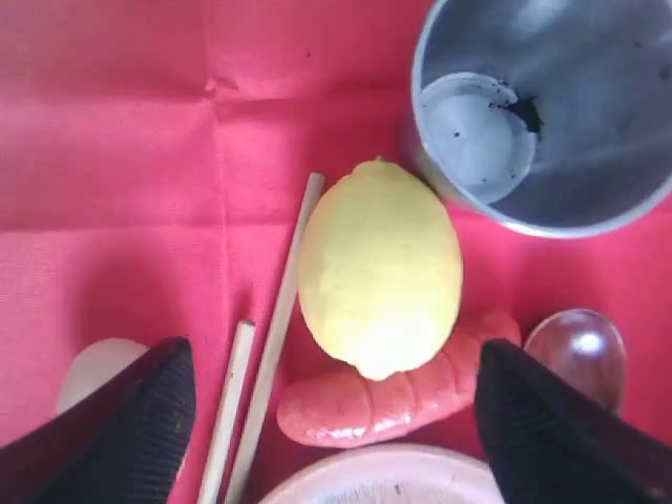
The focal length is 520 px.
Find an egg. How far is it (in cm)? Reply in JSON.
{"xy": [98, 368], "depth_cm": 18.4}
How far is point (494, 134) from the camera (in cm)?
21.0
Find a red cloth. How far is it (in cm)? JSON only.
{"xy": [127, 138], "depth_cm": 20.2}
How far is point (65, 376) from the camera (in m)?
0.189
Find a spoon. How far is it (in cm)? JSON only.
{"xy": [576, 352], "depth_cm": 20.7}
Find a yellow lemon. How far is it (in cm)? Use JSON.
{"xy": [380, 268], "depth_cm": 15.7}
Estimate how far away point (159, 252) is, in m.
0.202
